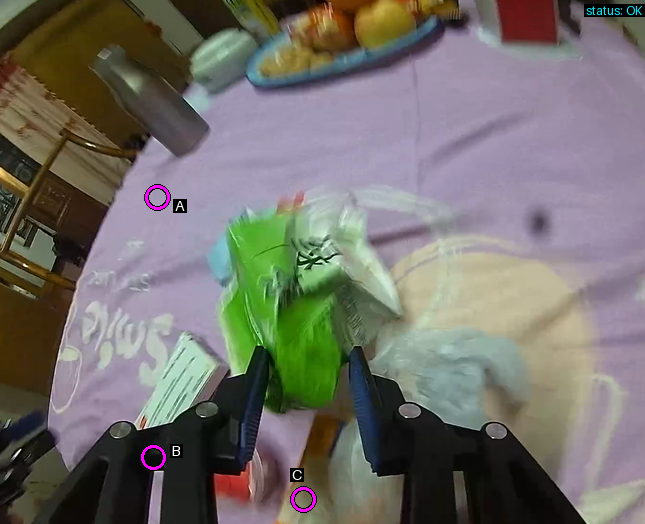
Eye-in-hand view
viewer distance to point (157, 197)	35.4 centimetres
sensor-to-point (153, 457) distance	5.7 centimetres
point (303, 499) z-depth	11.1 centimetres
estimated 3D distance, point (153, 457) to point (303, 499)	9.2 centimetres
